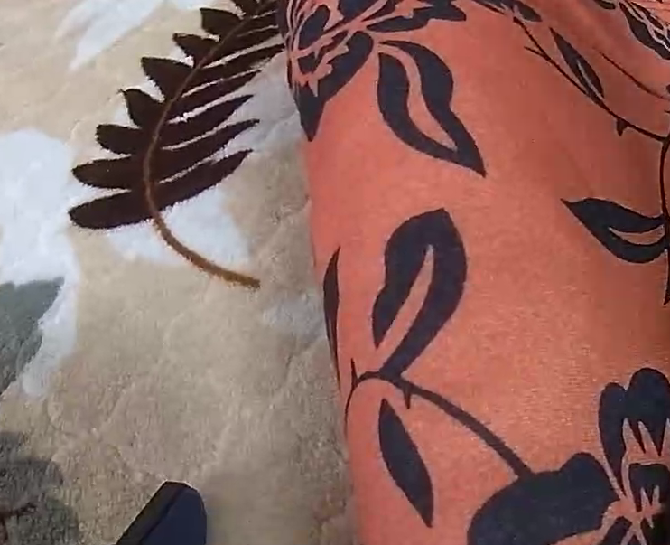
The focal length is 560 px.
(1) I wonder if the surface at (x=413, y=218) is further away from the camera than the surface at (x=293, y=354).
Solution: no
(2) What's the length of the vector from the surface at (x=354, y=106) to the surface at (x=44, y=533)? In centimetres, please.
Solution: 11.7 cm
(3) What depth does the camera see the surface at (x=362, y=155) at? In centimetres, please.
Solution: 11.0 cm
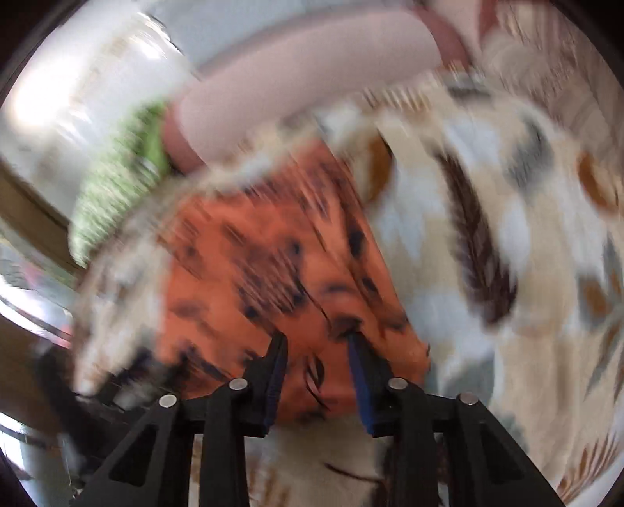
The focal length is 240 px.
(4) I wonder if the surface at (x=268, y=311) is further away from the camera than the surface at (x=148, y=263).
Solution: no
(5) What's the length of the vector from the surface at (x=389, y=91) to the surface at (x=148, y=263)? In centimetres, please.
Solution: 57.3 cm
(6) What depth does the camera see the surface at (x=136, y=364) at? In centimetres, please.
Solution: 26.3 cm
